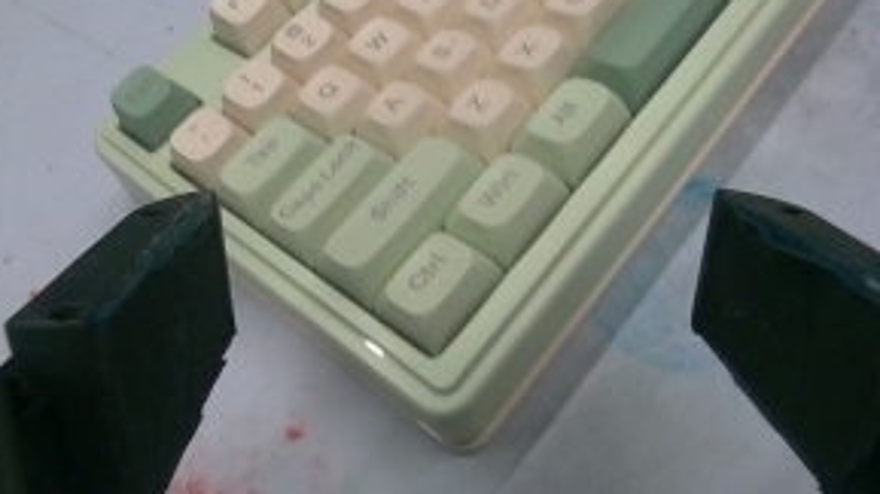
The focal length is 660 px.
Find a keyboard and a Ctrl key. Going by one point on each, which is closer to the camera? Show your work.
Keyboard: pixel (446, 99), depth ≈ 15.9 cm
Ctrl key: pixel (440, 285), depth ≈ 13.0 cm
Comparison: 13.0 < 15.9
Closer to the camera: Ctrl key
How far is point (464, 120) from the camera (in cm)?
14.8
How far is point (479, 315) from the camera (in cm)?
13.2
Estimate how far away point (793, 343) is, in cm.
8.5
